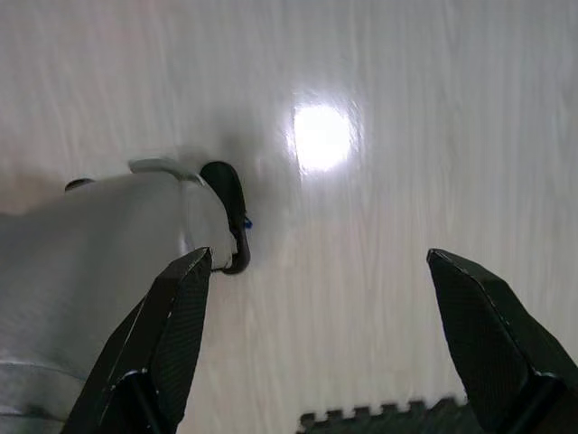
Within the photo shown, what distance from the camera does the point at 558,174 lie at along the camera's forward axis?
2.041 ft

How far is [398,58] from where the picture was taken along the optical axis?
0.576 metres

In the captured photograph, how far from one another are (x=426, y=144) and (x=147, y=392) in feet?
2.018

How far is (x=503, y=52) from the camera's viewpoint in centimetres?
57.7

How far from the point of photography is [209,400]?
69.7 centimetres

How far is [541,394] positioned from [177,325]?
0.235 ft

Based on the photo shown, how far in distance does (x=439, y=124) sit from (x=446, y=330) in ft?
1.859

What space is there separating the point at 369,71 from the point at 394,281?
1.185 feet

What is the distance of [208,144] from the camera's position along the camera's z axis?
59.6 centimetres

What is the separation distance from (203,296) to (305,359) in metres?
0.634

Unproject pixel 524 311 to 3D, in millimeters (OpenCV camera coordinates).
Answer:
(50, 21, 78)

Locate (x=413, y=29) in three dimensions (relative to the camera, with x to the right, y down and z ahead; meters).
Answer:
(0.190, -0.283, 0.565)

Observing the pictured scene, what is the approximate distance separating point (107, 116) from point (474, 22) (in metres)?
0.597

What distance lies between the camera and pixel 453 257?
103 mm

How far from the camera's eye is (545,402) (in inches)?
2.57

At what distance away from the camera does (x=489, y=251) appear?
644 millimetres

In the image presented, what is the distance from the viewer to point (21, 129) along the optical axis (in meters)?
0.601

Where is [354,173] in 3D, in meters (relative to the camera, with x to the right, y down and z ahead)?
(0.108, -0.066, 0.619)
